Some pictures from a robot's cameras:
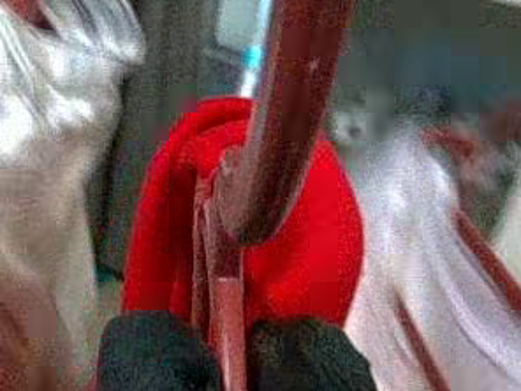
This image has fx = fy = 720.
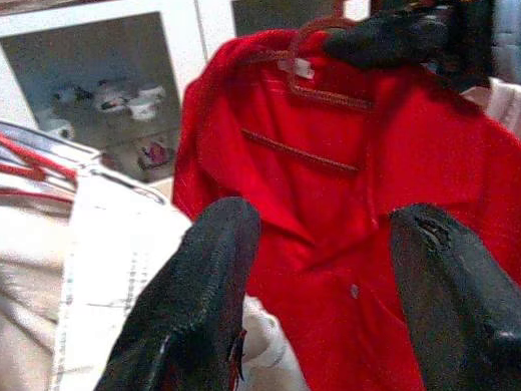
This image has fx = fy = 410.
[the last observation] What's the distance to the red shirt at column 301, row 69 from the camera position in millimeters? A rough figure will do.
Close to 315 mm.

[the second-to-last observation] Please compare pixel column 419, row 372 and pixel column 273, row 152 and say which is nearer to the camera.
It's pixel column 273, row 152.

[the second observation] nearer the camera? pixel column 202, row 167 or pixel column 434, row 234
It's pixel column 434, row 234.

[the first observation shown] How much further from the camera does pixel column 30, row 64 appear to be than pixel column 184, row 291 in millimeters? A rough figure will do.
By about 218 mm.

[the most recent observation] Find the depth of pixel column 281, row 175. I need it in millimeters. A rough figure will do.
Somewhere near 375 mm.

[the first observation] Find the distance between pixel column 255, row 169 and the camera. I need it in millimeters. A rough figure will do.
The camera is 73 mm from pixel column 255, row 169.

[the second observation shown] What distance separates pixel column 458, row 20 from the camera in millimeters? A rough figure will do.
219 mm or so.

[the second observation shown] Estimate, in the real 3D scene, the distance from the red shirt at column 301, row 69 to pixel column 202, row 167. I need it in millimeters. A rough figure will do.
Best guess: 130 mm.

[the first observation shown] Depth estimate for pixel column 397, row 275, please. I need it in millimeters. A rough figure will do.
323 mm or so.

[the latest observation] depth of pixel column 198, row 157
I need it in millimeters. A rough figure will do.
Depth: 382 mm.

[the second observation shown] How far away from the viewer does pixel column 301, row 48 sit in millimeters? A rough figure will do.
It's 305 mm away.

